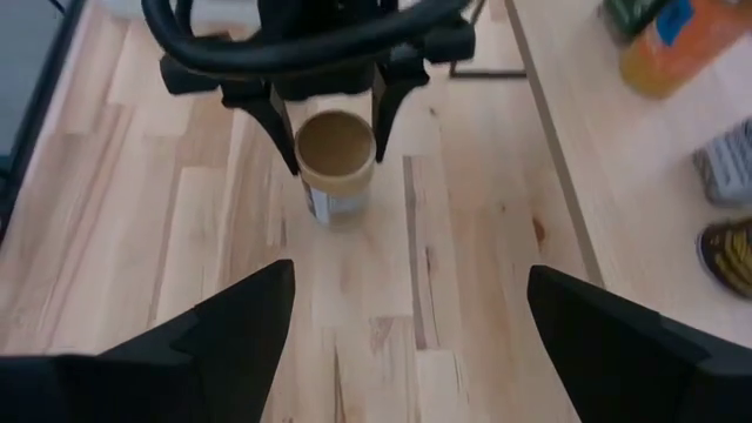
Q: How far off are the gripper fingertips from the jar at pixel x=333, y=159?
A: The jar at pixel x=333, y=159 lies roughly 181 mm from the fingertips.
